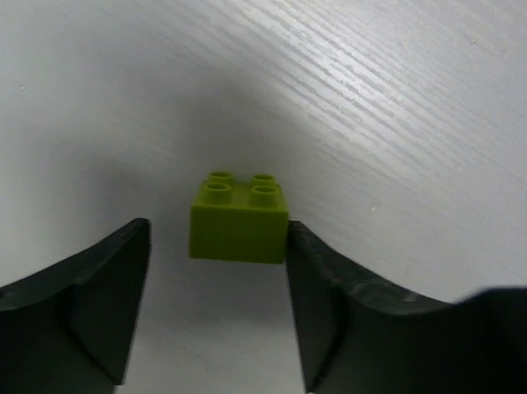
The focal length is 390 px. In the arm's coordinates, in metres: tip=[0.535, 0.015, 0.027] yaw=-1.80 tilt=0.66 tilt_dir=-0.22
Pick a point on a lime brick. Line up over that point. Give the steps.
Lime brick: at (240, 218)
Where the gripper would land: (215, 228)
Gap right in the picture ≈ 0.009 m
Gap up in the picture ≈ 0.011 m
Picture right, in the arm's axes = (cos(yaw), sin(yaw)) = (cos(-1.80), sin(-1.80)) = (-0.227, -0.974)
Picture up, in the arm's axes = (-sin(yaw), cos(yaw)) = (0.974, -0.227)
Move = gap right × picture right + gap up × picture up = 0.009 × (-0.227, -0.974) + 0.011 × (0.974, -0.227) = (0.009, -0.011) m
Goal = tip + move = (0.535, 0.015) + (0.009, -0.011) = (0.544, 0.004) m
Length of the move = √(0.009² + (-0.011)²) = 0.014 m
Lined up before the move (within 0.02 m)? 0.014 < 0.02, so yes
